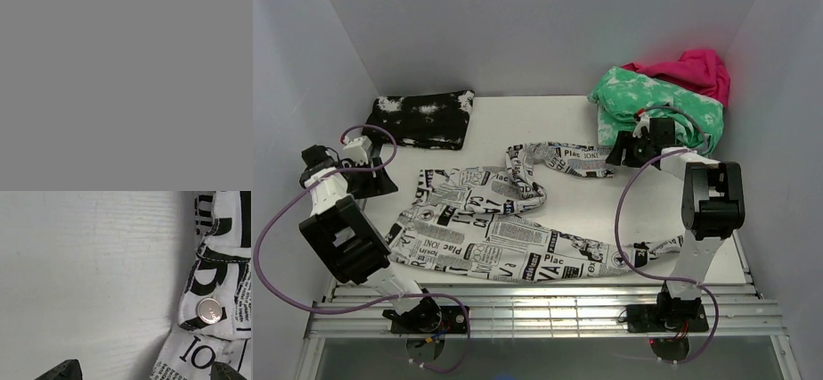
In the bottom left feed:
Q: Measure the width of the metal button @ <210, 311> from the image.
A: Close to 0.018 metres.
